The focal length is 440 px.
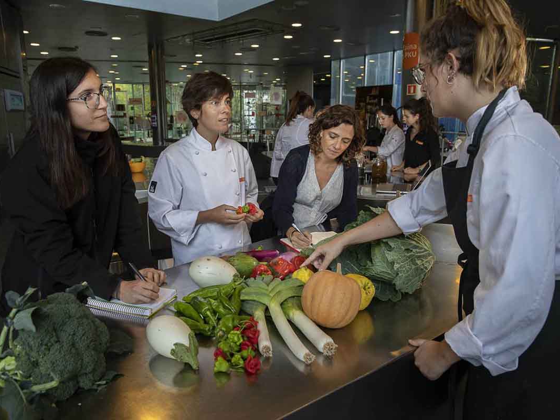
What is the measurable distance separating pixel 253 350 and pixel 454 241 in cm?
151

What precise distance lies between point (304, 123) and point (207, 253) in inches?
178

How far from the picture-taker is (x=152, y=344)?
1.27 meters

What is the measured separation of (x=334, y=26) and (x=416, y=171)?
6667 millimetres

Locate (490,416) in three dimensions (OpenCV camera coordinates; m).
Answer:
(0.63, 0.61, 1.33)

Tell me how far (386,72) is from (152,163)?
11.8m

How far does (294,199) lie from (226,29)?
8874 millimetres

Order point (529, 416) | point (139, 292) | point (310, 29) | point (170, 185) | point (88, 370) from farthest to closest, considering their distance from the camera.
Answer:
point (310, 29), point (170, 185), point (139, 292), point (529, 416), point (88, 370)

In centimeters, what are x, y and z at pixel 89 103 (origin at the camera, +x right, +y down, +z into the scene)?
(-72, -40, 166)

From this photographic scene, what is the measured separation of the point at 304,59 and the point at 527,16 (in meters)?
8.87

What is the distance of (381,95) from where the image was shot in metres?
14.4

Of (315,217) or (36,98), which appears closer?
(36,98)

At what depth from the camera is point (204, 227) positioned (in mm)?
2610

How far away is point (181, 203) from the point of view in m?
2.67

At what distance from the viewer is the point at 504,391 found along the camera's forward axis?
1301 mm

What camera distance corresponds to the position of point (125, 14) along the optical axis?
9.20 m

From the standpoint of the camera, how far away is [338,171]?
117 inches

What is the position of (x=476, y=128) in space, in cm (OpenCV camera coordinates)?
(55, -23, 126)

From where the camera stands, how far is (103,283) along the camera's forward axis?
1590mm

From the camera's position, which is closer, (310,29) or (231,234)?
(231,234)

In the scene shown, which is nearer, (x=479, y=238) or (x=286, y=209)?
(x=479, y=238)

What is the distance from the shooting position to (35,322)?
39.0 inches

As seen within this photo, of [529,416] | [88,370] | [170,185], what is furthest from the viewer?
[170,185]
